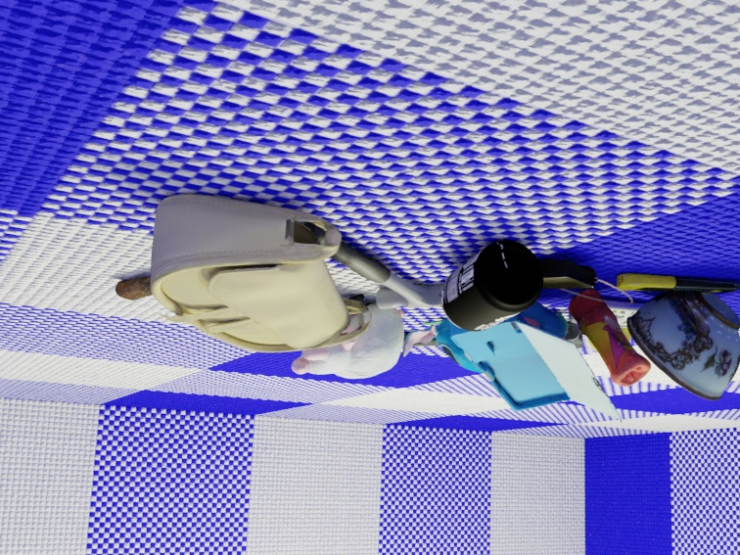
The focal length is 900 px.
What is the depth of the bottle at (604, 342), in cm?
116.3
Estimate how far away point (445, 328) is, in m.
1.19
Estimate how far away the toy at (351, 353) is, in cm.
126.8
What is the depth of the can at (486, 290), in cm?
101.7
